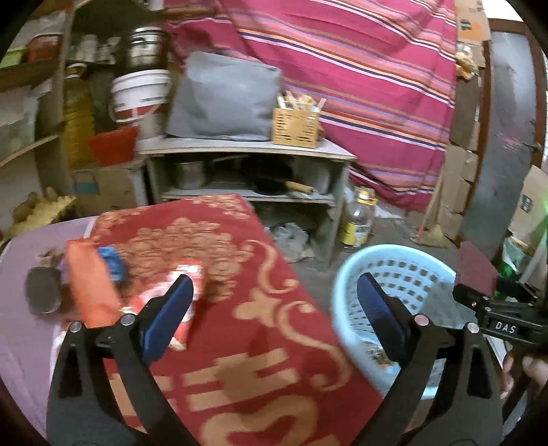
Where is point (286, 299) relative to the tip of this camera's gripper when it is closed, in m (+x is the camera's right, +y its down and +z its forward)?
(0.014, 0.060, 0.102)

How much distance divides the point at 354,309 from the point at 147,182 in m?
0.811

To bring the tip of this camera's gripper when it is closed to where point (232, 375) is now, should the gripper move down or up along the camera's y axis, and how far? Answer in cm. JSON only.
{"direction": "down", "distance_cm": 10.9}

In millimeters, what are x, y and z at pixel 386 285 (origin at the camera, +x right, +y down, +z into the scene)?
(205, 123, 335)

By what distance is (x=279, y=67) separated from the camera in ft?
2.704

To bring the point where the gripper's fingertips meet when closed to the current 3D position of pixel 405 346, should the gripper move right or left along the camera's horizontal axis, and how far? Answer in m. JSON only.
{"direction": "right", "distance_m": 0.049}

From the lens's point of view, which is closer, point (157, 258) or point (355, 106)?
point (157, 258)

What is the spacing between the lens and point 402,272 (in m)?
0.317

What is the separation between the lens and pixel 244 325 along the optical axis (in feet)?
0.665

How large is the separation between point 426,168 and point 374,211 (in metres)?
0.589

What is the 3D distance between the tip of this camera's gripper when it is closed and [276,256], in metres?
0.171

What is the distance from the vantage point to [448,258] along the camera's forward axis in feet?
3.497

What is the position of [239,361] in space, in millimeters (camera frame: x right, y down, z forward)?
(-33, 136, 165)

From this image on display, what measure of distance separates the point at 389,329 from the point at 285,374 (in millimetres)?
136

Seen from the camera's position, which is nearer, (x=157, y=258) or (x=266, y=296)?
(x=266, y=296)

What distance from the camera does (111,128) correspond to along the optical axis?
720 millimetres

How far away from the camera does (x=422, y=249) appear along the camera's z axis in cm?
115.4

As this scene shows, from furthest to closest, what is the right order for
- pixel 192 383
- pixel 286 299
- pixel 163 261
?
pixel 163 261 → pixel 286 299 → pixel 192 383

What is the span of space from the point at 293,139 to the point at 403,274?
561 millimetres

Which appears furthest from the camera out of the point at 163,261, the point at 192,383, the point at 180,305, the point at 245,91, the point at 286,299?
the point at 245,91

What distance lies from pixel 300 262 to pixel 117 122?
1.105m

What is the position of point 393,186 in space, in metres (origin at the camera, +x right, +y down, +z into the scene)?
(0.771, -0.204, 1.201)

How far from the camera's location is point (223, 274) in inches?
10.45

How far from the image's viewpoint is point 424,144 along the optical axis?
105.6 cm

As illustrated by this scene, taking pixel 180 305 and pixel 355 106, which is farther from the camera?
pixel 355 106

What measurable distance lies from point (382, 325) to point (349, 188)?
1260mm

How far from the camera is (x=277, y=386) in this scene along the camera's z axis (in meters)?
0.145
